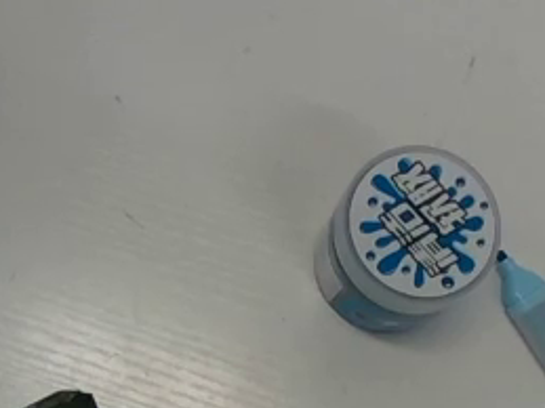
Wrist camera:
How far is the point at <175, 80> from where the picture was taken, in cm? 40 centimetres
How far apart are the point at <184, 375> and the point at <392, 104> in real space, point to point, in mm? 163 millimetres
